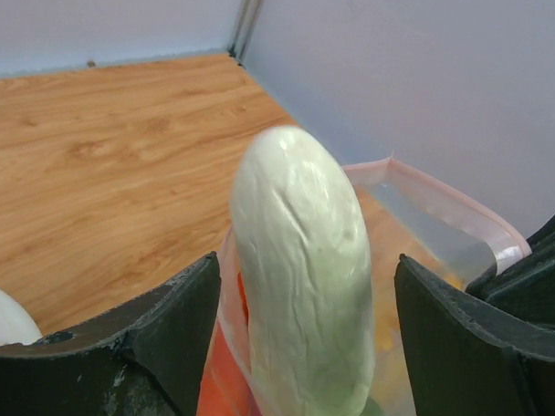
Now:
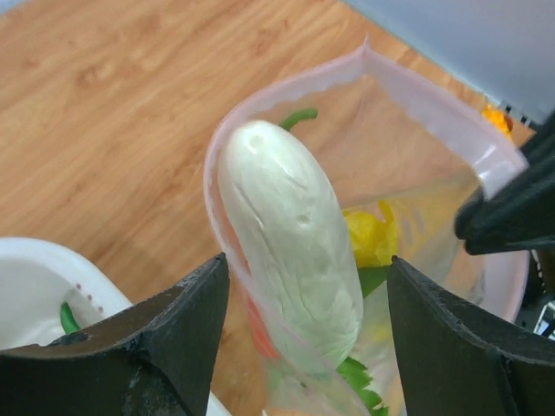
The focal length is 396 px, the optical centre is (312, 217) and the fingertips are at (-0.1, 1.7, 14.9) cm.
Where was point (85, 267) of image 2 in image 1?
[23, 325]
